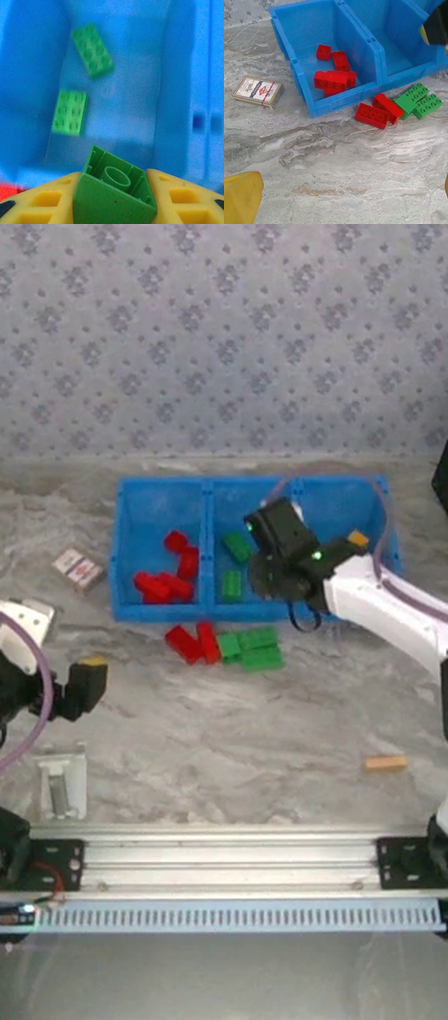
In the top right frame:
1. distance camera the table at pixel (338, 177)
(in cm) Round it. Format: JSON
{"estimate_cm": 32}
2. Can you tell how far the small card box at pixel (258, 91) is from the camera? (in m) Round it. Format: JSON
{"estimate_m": 0.38}
